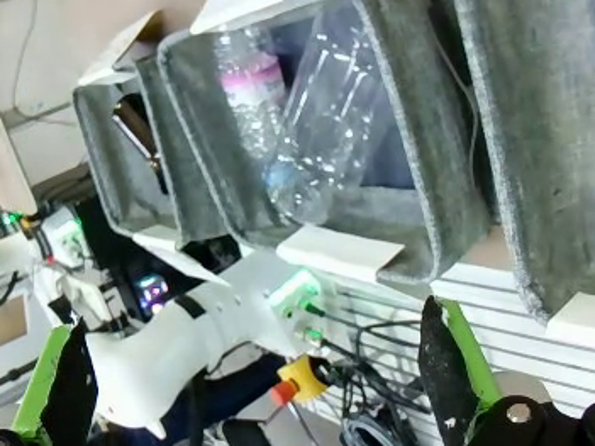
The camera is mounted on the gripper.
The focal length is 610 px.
> Quick one: depth of point x=292, y=363?
42.3 in
> Quick one: depth of point x=407, y=133?
14.9 in
> Quick one: depth of point x=314, y=105?
20.5 in
> Quick one: depth of point x=85, y=290?
75.6 in
> Quick one: depth of point x=227, y=270?
37.5 in
> Quick one: depth of point x=258, y=336?
37.5 in
> How much distance lies between point x=428, y=421 and point x=314, y=105, point to point?
23.2 in
